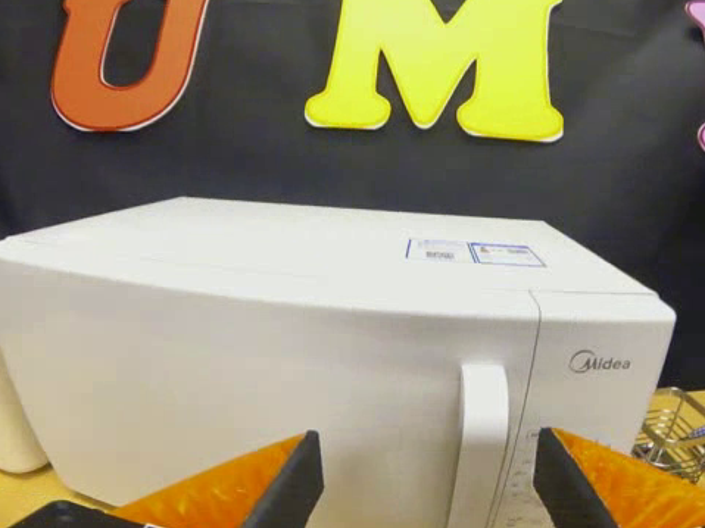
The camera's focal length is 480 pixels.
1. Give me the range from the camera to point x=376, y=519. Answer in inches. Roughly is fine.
Roughly 10 in.
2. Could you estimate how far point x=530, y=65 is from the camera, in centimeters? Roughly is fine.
Roughly 55 cm.
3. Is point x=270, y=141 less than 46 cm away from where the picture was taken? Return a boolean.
False
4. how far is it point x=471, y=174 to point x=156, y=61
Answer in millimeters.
Roughly 490 mm.
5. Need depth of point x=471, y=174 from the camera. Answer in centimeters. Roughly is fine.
Roughly 59 cm.
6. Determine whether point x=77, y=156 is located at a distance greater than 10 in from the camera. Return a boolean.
True
